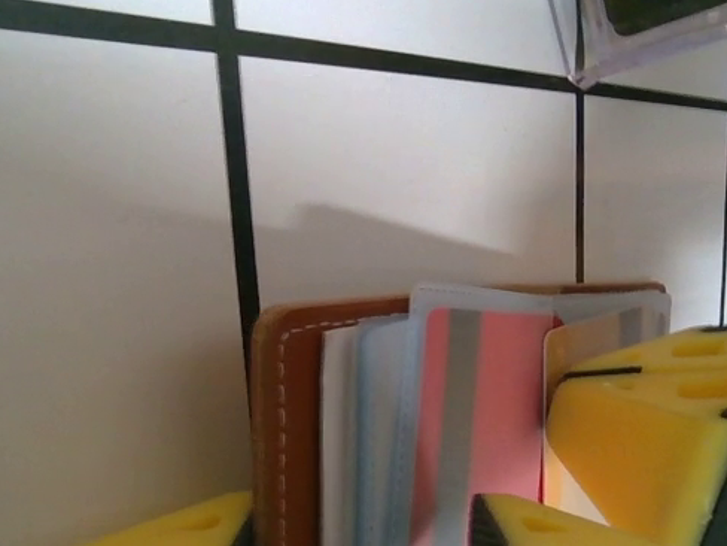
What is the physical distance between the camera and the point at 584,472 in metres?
0.12

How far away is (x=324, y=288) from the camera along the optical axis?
10.9 cm

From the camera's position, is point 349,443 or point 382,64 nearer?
point 349,443

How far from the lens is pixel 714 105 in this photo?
0.21 meters

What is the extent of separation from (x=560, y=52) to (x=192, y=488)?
13.0 cm

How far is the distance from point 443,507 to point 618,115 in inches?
4.85

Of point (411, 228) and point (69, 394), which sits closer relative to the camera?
point (69, 394)

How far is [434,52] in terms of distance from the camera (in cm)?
12.2

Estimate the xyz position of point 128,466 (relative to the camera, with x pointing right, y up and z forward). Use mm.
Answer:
(-36, -29, 88)

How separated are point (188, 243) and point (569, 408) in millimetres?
83

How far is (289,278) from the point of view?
104mm

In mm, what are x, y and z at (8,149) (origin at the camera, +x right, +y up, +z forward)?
(-46, 16, 76)

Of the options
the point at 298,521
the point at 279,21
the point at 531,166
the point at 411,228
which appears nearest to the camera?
the point at 298,521

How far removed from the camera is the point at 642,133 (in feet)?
0.58

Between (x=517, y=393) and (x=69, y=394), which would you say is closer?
(x=69, y=394)

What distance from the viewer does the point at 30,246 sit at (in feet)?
0.26

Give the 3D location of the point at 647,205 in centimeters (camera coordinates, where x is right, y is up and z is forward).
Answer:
(8.8, 2.1, 18.3)

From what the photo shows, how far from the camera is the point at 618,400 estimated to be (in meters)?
0.11

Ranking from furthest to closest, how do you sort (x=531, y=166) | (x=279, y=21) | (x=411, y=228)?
(x=531, y=166) → (x=411, y=228) → (x=279, y=21)

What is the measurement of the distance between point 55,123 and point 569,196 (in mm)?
122

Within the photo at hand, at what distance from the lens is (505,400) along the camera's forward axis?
4.54 inches

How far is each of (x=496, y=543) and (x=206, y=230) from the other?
6.3 centimetres

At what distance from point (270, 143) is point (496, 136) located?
0.06m
